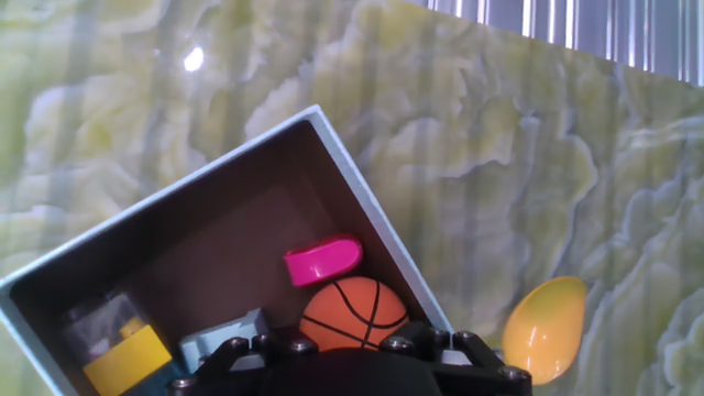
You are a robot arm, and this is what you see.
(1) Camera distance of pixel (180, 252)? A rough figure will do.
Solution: The camera is 26 cm from pixel (180, 252).
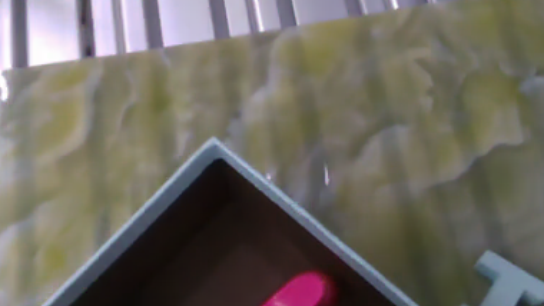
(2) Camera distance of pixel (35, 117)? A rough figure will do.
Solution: The camera is 37 cm from pixel (35, 117).
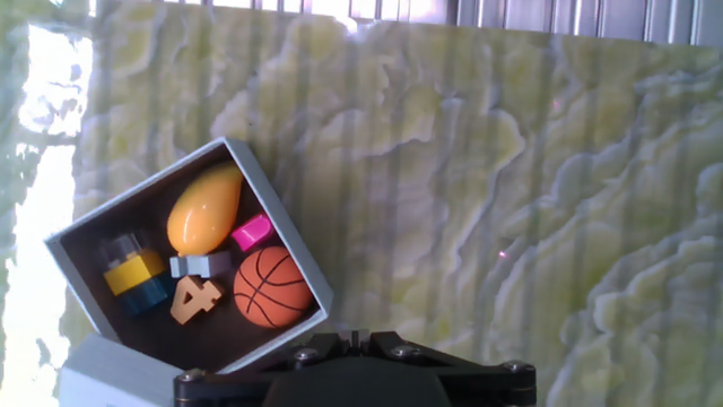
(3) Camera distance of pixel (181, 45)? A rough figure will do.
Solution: The camera is 41 cm from pixel (181, 45).
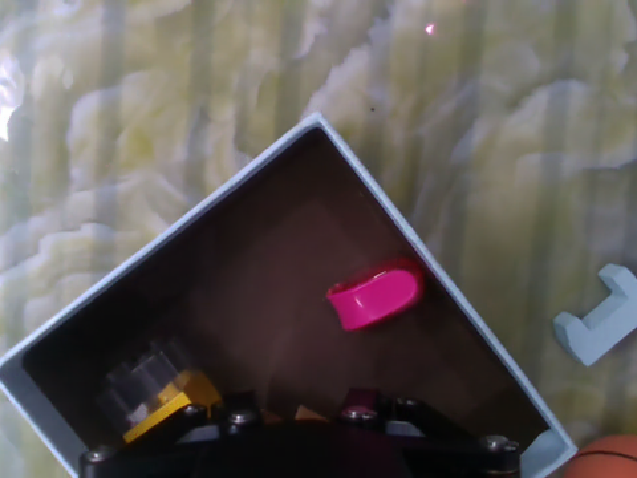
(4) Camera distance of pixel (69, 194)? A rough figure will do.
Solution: The camera is 27 cm from pixel (69, 194).
